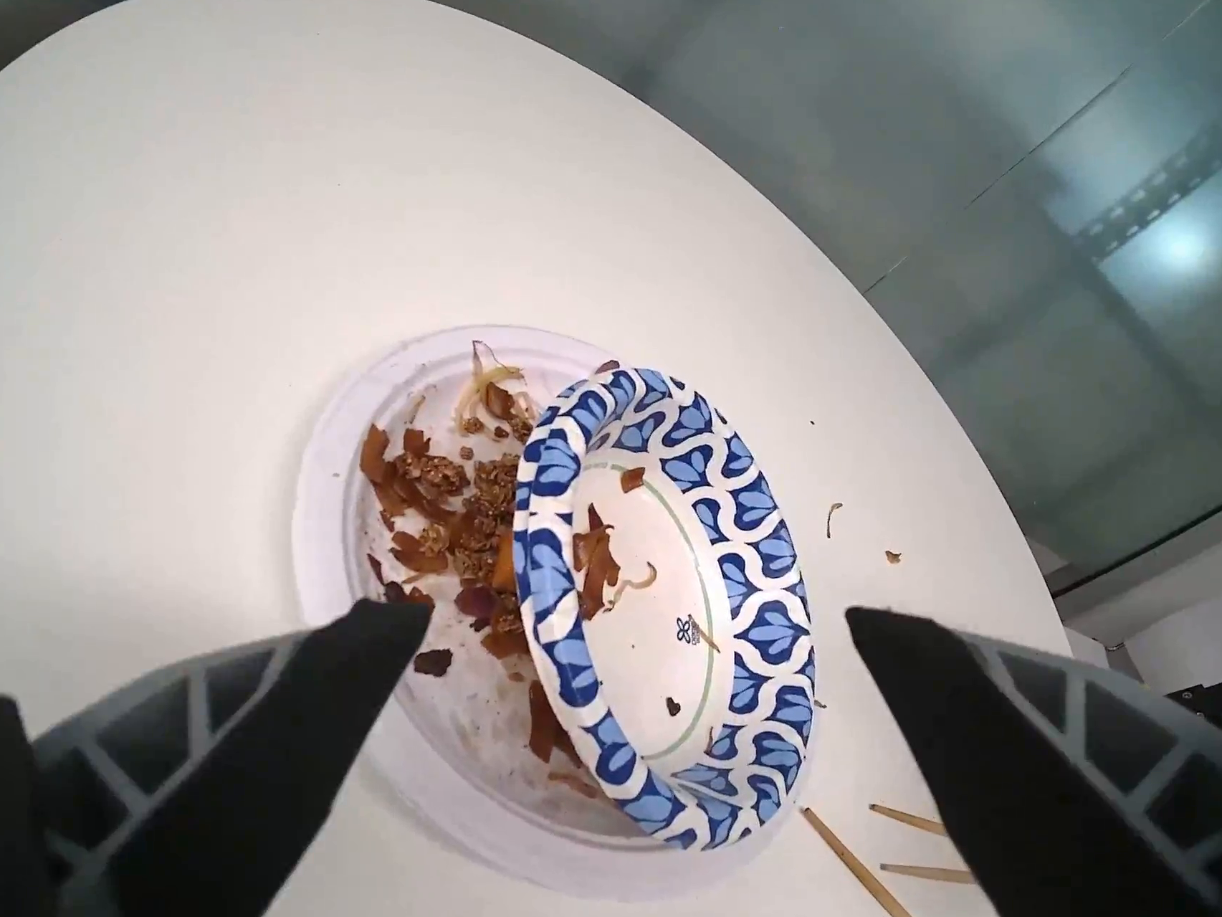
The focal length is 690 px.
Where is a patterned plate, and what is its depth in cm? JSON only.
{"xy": [681, 688], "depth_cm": 30.2}
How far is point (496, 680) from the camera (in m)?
0.255
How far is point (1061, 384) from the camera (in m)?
1.252
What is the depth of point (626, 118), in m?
0.680
